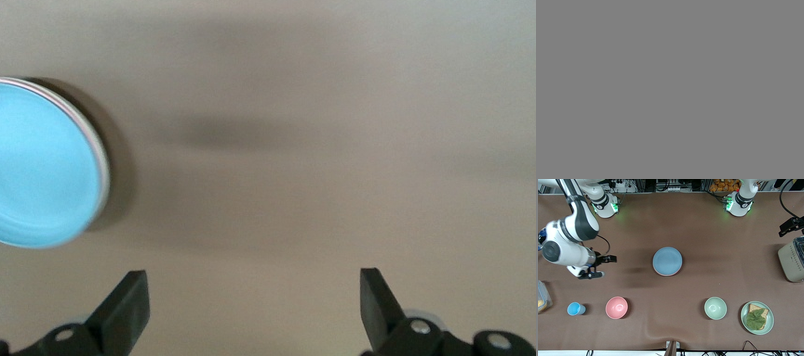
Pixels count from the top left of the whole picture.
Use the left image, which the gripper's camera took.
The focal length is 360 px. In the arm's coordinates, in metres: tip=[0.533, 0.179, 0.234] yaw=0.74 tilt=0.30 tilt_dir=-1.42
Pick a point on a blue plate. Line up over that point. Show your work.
Blue plate: at (31, 163)
Going straight down, the gripper lands at: (304, 121)
Offset right in the image ≈ -0.323 m
Offset up in the image ≈ -0.059 m
Image right, in the arm's axes = (cos(yaw), sin(yaw)) = (cos(0.74), sin(0.74)) = (0.738, 0.674)
Image up, in the arm's axes = (-sin(yaw), cos(yaw)) = (-0.674, 0.738)
Move = offset right × image right + offset up × image up = -0.323 × (0.738, 0.674) + (-0.059) × (-0.674, 0.738) = (-0.199, -0.261) m
Goal = tip + move = (0.533, 0.179) + (-0.199, -0.261) = (0.334, -0.082) m
Distance to move = √((-0.199)² + (-0.261)²) = 0.328 m
Lined up already (within 0.02 m)? 0.328 ≥ 0.02, so no
